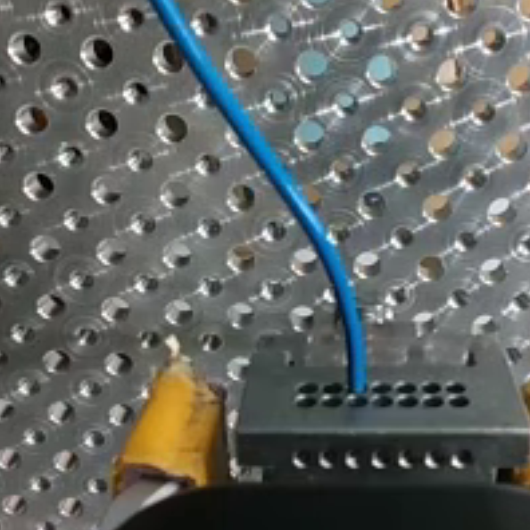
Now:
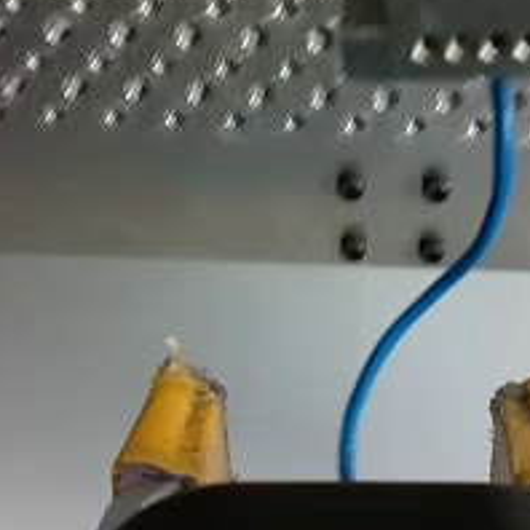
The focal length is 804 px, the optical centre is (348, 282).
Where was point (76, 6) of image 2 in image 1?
[25, 442]
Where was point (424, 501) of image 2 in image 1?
on the gripper
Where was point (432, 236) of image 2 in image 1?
out of view
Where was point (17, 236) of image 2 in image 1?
out of view
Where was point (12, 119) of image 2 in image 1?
out of view
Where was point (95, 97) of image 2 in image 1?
[29, 514]
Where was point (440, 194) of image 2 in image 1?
out of view
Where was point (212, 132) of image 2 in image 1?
out of view
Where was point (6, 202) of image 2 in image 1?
out of view
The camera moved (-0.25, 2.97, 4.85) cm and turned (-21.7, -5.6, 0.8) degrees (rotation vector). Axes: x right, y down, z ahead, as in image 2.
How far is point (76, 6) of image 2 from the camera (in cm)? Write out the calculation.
Match in image 1: (25, 442)
Lens distortion: small
Corrected for the turn = (25, 442) rotated by (21.7, 5.6, -0.8) degrees = (115, 137)
Shift in y = 137 − 6 = 131 px
Pixels from centre = 137 − 282 = -145 px
Depth = (focal length × move down − pixels from centre × move ahead) / shift = (804 × 2.97 − (-145) × 4.85) / 131 = (2387.88 − (-703.25)) / 131 = 3091.13 / 131 = 23.6 cm
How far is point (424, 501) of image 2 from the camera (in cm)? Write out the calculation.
Match in image 1: it moves with the camera, so can't triangulate
Estimated depth ≈ 9.0 cm
